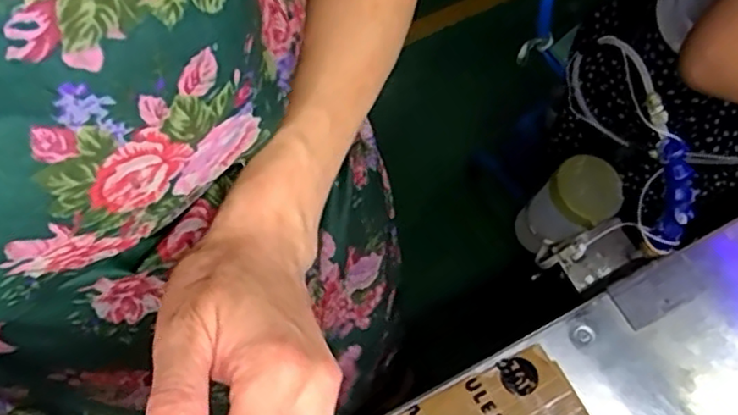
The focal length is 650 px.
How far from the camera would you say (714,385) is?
56.7 cm

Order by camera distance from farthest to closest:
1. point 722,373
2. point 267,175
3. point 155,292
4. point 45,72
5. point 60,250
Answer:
1. point 722,373
2. point 155,292
3. point 267,175
4. point 60,250
5. point 45,72

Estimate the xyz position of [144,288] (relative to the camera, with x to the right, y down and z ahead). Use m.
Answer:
(-0.116, 0.042, 0.336)

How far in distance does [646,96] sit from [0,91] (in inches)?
19.97

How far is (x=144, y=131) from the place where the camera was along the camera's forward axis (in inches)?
8.67

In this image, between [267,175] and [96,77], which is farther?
[267,175]

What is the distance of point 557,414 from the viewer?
562 millimetres

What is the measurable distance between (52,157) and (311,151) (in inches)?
4.93

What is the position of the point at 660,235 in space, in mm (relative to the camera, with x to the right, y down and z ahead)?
(267, 26, 598)

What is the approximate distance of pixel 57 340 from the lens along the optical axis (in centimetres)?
34.0

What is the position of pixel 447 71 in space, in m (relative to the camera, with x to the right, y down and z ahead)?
(0.188, -0.327, 1.570)

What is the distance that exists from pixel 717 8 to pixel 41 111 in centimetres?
65.4

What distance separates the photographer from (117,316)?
13.22 inches

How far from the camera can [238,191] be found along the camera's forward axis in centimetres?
29.0

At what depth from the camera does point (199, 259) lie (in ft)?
0.870

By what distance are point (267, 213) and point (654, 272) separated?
0.456 m

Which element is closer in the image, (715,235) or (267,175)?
(267,175)

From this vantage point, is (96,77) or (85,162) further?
(85,162)

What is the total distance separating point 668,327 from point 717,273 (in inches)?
2.97

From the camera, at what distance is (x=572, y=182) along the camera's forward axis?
65.8cm

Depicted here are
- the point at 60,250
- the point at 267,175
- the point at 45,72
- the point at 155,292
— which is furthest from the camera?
the point at 155,292

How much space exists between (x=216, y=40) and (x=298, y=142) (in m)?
0.095

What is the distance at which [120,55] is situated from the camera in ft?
0.635
